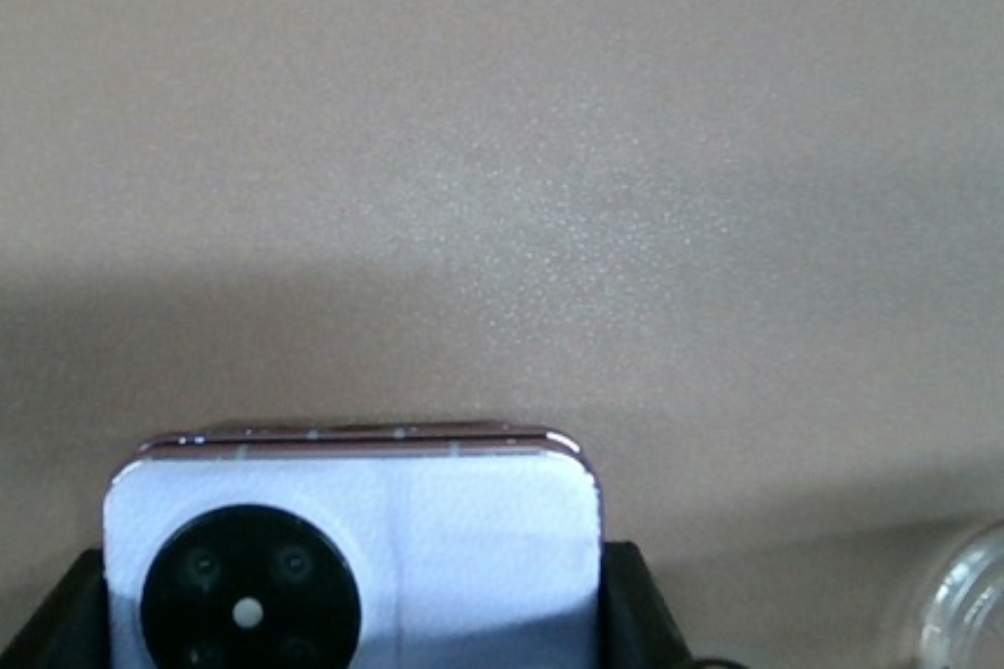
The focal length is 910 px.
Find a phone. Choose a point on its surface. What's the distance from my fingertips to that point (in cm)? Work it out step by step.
Where the fingertips would meet: pixel (361, 571), depth ≈ 16.4 cm
Phone: pixel (355, 606), depth ≈ 12.8 cm
Forward = object depth - fingertip depth = 12.8 - 16.4 = -3.6 cm
Right of the fingertips ≈ 0.1 cm
Down from the fingertips ≈ -0.8 cm
Distance = sqrt(forward^2 + right^2 + down^2) = sqrt((-3.6)^2 + 0.1^2 + (-0.8)^2) = 3.7 cm
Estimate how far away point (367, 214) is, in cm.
15.8
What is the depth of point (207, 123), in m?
0.156
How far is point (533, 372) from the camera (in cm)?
15.9
